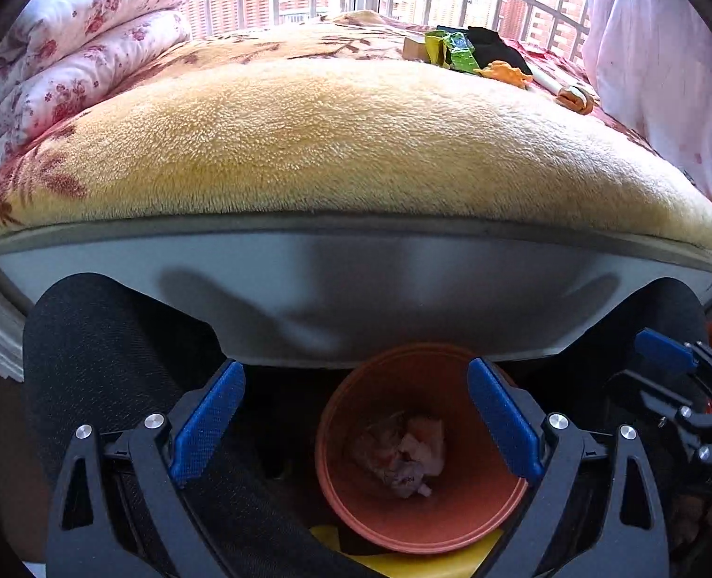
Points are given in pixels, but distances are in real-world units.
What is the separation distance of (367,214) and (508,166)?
0.08m

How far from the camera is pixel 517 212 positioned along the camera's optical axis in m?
0.15

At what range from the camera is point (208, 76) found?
5.52 inches

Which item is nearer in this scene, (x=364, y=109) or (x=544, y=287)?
(x=364, y=109)

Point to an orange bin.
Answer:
(478, 509)

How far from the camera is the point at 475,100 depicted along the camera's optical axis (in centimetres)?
12.9

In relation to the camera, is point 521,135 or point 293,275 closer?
point 521,135

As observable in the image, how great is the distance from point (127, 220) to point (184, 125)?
0.271ft

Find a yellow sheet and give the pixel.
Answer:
[417,563]

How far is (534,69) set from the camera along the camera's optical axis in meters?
0.32

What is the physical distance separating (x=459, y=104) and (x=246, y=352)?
0.43 metres

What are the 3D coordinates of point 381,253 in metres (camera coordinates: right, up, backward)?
(0.020, 0.028, -0.224)

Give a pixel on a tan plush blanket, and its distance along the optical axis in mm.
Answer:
(356, 143), 124 mm

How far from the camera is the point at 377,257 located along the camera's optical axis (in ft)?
0.75

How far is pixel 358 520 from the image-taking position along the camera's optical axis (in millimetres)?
206

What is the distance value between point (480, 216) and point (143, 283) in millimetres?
336

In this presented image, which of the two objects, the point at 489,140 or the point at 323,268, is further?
the point at 323,268

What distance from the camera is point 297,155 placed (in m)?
0.12

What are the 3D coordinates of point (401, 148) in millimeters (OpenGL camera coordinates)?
(22, 67, -125)

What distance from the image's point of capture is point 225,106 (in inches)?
4.70
